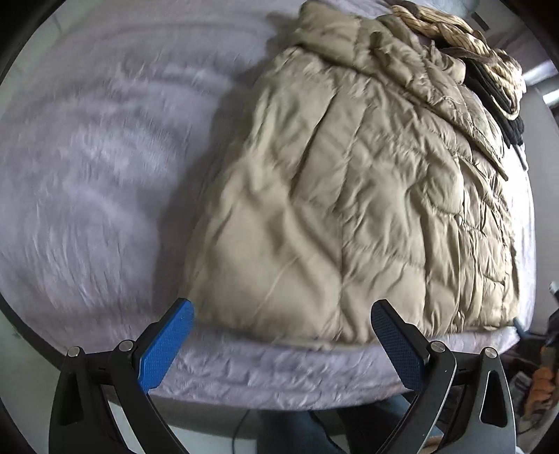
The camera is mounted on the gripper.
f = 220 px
The estimated depth of the tan quilted puffer jacket @ (349, 195) from the camera is 16.6 cm.
The estimated depth of the spot at pixel (188, 371) from the camera is 14.0 cm.
The estimated depth of the spot at pixel (331, 84) from the camera is 19.2 cm.
The estimated depth of the spot at pixel (419, 298) from the camera is 16.7 cm.
The estimated depth of the spot at pixel (269, 183) from the camera is 15.4 cm.
The estimated depth of the spot at pixel (213, 151) from the camera is 17.9 cm.
The distance from the camera to the spot at pixel (332, 370) is 16.9 cm.
Relative to the camera, the spot at pixel (284, 294) sits at a depth of 13.8 cm.
